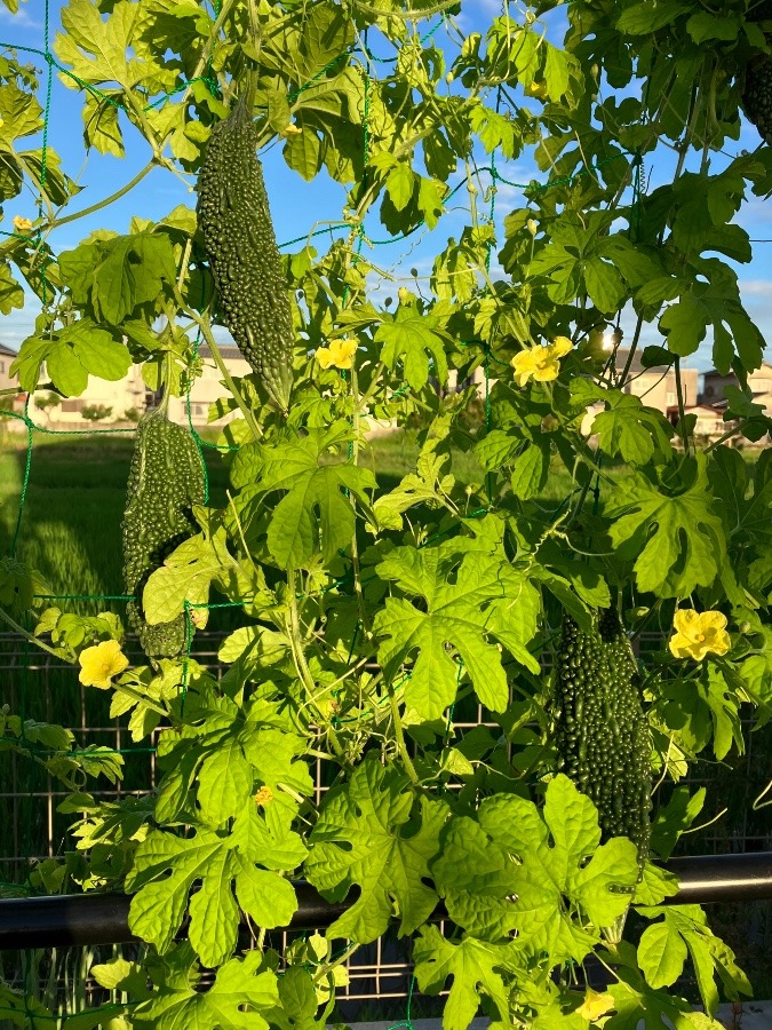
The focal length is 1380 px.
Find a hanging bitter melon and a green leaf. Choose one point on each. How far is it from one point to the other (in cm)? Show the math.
Hanging bitter melon: at (246, 251), depth ~ 92.0 cm
Green leaf: at (538, 872), depth ~ 88.1 cm
Gap across the image ~ 44.6 cm
Depth gap = 92.0 - 88.1 = 3.9 cm
Distance = sqrt(gap across the image**2 + depth gap**2) = sqrt(44.6**2 + 3.9**2) = 44.8 cm
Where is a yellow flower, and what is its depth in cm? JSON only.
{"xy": [699, 634], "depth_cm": 95.3}
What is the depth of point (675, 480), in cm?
95.1
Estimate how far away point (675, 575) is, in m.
0.90
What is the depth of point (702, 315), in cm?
94.9
